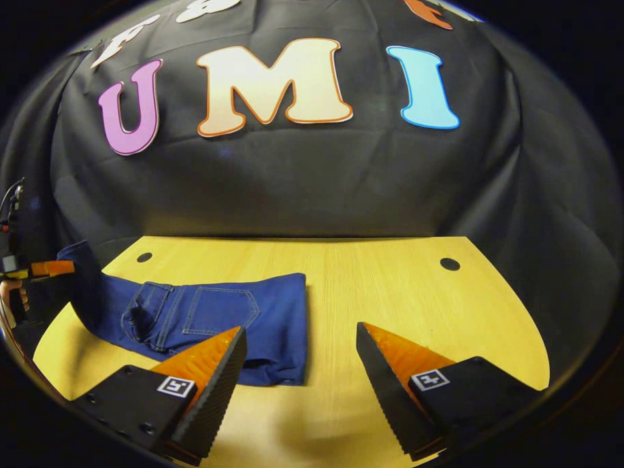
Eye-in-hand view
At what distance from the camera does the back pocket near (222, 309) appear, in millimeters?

Roughly 339 mm.

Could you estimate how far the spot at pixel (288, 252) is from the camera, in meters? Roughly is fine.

Roughly 0.58 m.

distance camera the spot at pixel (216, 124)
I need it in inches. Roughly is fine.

Roughly 16 in.

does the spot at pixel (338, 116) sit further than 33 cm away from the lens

Yes.

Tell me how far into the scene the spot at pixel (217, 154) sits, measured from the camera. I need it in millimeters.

Roughly 464 mm.

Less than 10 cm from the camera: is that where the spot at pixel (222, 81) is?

No.

